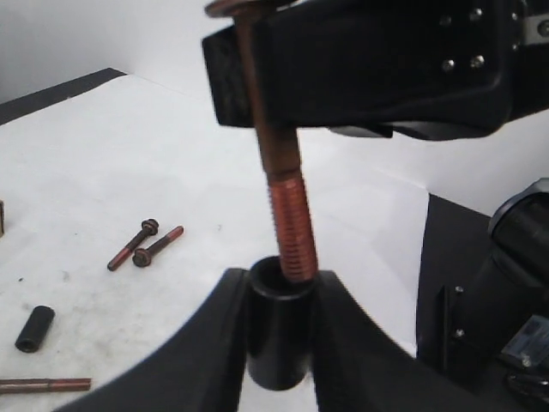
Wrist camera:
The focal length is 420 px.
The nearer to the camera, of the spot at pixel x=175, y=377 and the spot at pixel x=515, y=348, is the spot at pixel x=175, y=377.
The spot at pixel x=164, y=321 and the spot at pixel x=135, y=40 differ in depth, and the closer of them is the spot at pixel x=164, y=321.
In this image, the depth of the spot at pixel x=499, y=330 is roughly 42.6 cm.
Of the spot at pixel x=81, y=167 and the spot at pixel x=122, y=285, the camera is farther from the spot at pixel x=81, y=167.
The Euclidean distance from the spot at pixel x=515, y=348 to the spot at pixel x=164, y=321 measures 34.7 cm.
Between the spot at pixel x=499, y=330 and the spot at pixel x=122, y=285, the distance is 37.4 cm.
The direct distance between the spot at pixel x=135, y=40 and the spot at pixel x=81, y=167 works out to 34.2 cm.
